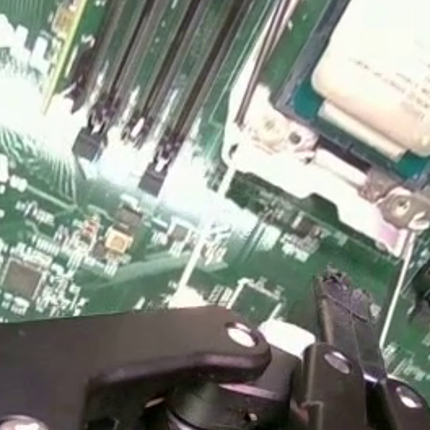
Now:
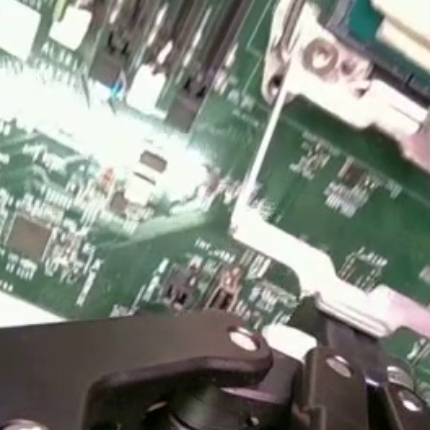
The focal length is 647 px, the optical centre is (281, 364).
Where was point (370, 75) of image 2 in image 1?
[315, 145]
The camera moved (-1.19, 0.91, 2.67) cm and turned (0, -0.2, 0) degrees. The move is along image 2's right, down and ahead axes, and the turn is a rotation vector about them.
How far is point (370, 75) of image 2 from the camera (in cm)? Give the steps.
In image 1: (315, 145)
Lens distortion: small
Without the rotation = (315, 145) rotated by (0, 0.2, 0) degrees = (317, 145)
Shift in y = 145 - 75 = 70 px
Pixels from centre = 145 - 364 = -219 px
Depth = (focal length * move down - pixels from centre * move ahead) / shift = (647 * 0.91 - (-219) * 2.67) / 70 = (588.77 - (-584.73)) / 70 = 1173.5 / 70 = 16.8 cm
